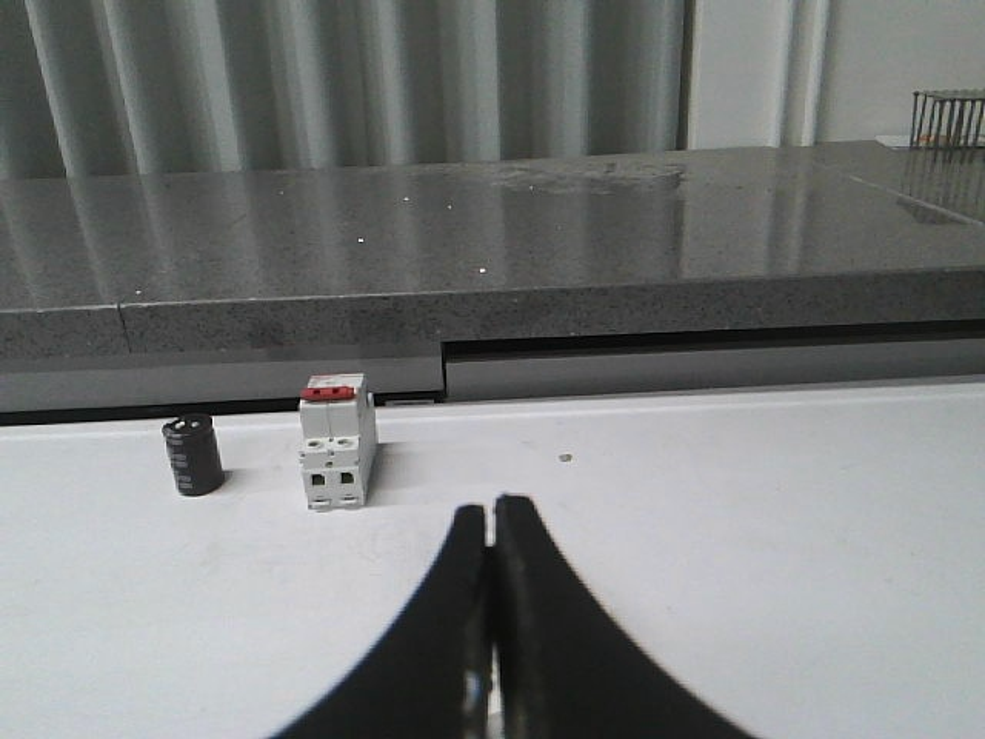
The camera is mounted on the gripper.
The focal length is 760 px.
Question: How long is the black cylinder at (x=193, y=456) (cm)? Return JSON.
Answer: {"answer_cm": 5.4}

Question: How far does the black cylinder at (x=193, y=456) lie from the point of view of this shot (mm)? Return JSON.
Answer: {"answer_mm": 479}

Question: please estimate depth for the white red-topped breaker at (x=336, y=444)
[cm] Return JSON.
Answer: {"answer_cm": 45.5}

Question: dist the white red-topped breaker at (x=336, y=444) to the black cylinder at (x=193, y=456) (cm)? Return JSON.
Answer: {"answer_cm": 9.8}

